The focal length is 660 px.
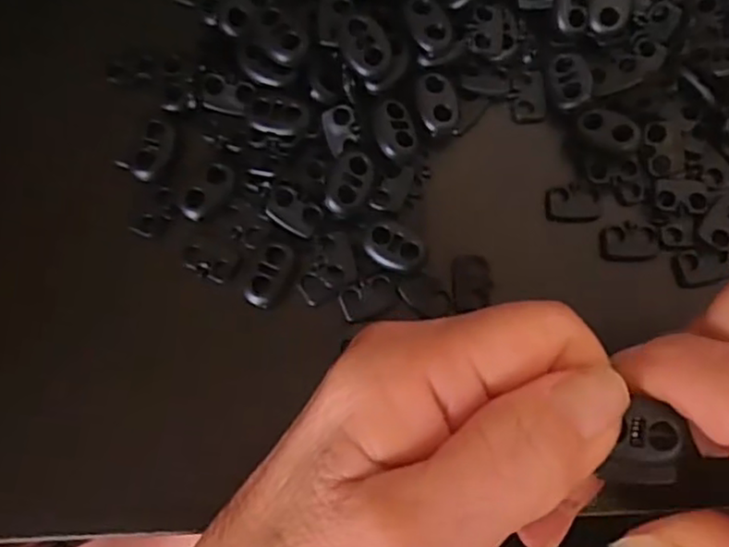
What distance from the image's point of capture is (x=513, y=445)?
123 millimetres

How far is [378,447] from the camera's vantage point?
130 mm

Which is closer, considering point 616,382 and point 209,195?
point 616,382

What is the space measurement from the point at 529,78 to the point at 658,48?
0.144ft

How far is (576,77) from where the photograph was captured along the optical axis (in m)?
0.215

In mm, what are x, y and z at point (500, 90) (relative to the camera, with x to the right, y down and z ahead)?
(45, -61, 220)

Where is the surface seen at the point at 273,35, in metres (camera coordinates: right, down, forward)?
(-0.029, -0.075, 0.211)

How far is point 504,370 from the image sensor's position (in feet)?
0.452

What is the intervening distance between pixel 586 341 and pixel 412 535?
0.057 m

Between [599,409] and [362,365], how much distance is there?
49mm

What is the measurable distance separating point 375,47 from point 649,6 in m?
0.094

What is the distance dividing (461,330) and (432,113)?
0.318 ft

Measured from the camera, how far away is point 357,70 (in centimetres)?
21.0

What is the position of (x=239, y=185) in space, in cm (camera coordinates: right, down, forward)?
(-4.0, -2.8, 21.6)

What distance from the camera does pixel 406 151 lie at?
0.702 ft

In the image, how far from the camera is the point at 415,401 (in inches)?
5.21

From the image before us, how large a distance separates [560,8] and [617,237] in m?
0.078

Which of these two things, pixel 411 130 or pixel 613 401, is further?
pixel 411 130

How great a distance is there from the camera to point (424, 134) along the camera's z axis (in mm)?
216

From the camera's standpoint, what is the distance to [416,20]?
210 millimetres

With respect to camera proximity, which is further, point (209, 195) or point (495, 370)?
point (209, 195)
